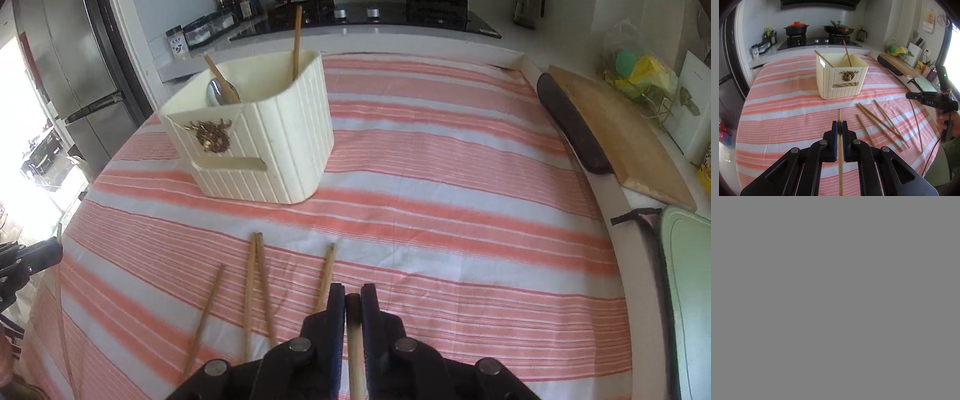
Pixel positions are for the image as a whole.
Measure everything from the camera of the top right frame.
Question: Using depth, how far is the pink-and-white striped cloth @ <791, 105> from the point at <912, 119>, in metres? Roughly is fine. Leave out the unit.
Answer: 0.48

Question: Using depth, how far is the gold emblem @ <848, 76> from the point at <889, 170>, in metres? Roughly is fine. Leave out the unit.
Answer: 0.26

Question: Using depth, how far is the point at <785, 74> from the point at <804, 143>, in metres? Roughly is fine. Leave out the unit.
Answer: 0.36

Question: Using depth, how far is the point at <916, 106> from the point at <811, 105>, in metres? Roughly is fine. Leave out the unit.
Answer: 0.50

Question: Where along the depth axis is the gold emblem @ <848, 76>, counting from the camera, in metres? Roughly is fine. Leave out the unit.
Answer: 0.27

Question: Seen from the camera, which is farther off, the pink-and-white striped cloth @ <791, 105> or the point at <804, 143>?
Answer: pink-and-white striped cloth @ <791, 105>

